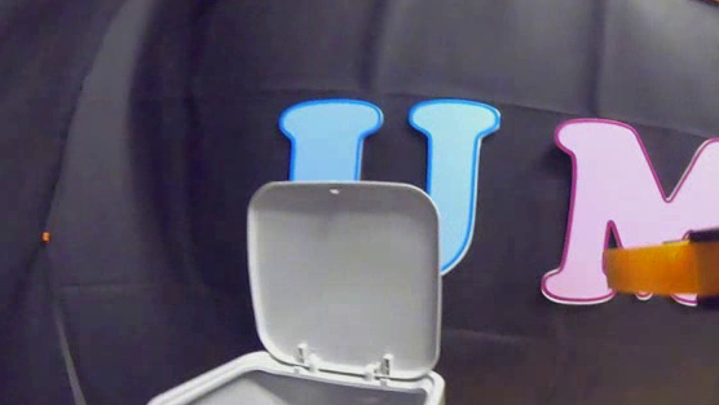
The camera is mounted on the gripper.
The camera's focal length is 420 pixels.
**distance camera the surface at (710, 368)
Answer in a sentence.**
The distance from the camera to the surface at (710, 368) comes out to 45.3 cm.

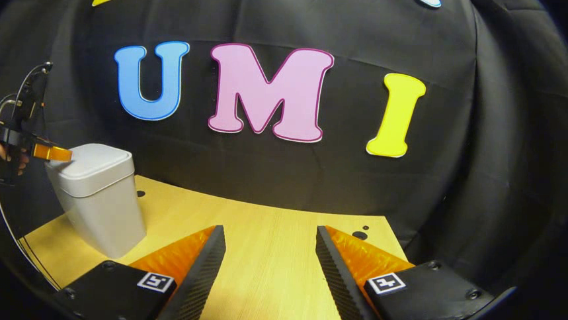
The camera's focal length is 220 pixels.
**distance camera the surface at (130, 193)
Answer in a sentence.**
The distance from the camera to the surface at (130, 193) comes out to 47.7 cm.

